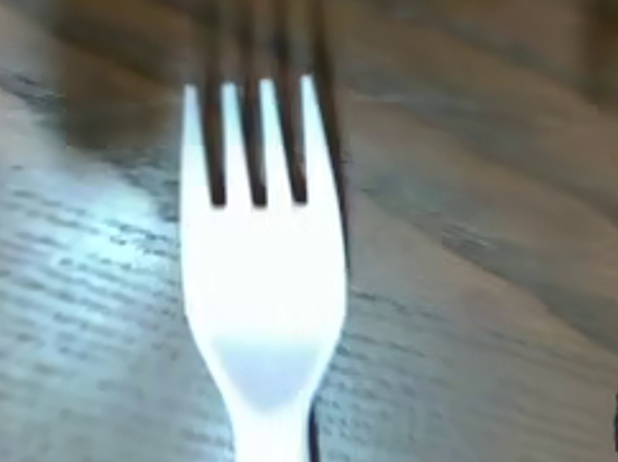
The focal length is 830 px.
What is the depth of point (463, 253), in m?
0.133
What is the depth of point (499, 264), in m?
0.133
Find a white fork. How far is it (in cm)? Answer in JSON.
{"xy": [261, 253], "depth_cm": 12.8}
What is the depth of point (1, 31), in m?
0.123
